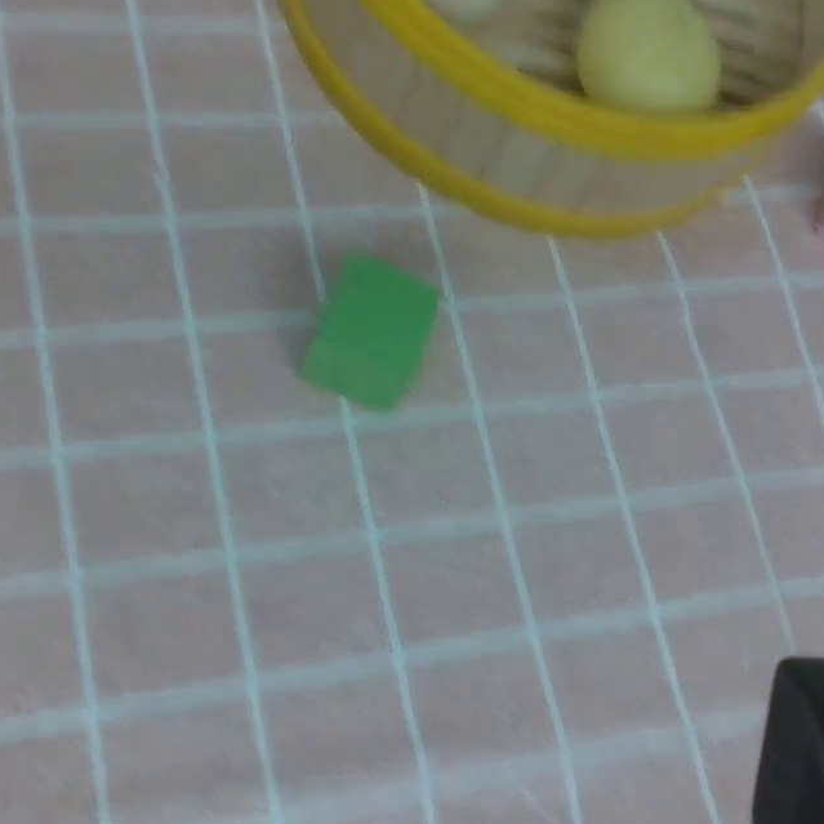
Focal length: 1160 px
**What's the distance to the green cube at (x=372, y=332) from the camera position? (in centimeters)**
39.2 cm

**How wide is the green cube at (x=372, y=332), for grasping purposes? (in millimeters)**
39 mm

